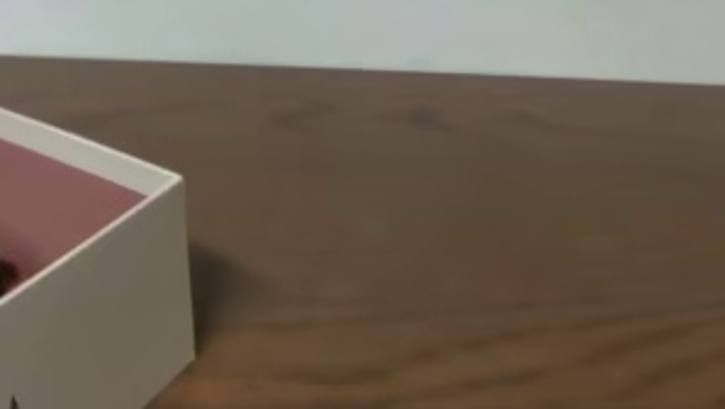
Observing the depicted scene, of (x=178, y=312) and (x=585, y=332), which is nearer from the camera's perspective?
(x=178, y=312)

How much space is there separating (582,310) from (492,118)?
21.1 centimetres

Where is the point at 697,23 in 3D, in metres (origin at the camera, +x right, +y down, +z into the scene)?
(0.269, -0.145, 0.616)

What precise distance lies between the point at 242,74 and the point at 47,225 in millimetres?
278

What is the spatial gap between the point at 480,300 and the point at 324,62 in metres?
0.30

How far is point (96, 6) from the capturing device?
594 mm

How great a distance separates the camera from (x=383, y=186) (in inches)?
18.83

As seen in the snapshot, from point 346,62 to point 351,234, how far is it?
232mm

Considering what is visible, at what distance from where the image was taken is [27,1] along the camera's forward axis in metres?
0.59

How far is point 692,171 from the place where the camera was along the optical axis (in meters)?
0.52

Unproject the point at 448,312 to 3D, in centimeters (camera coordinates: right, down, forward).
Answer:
(4.2, 5.2, 38.2)

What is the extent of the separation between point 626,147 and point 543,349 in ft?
0.75

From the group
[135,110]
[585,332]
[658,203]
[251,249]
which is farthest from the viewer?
[135,110]

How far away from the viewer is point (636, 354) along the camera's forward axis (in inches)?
14.29

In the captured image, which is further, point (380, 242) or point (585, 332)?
point (380, 242)

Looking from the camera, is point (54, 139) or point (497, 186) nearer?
point (54, 139)

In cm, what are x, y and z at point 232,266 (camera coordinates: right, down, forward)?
(-6.5, 3.1, 40.3)

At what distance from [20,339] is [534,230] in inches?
11.23

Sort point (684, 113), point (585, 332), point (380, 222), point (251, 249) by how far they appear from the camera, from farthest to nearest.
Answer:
point (684, 113) → point (380, 222) → point (251, 249) → point (585, 332)

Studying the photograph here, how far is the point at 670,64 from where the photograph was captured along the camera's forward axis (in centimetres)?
63.5

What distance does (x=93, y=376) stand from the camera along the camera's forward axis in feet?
0.94

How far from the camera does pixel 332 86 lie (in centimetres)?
59.5

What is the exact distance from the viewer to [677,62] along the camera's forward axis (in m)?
0.63
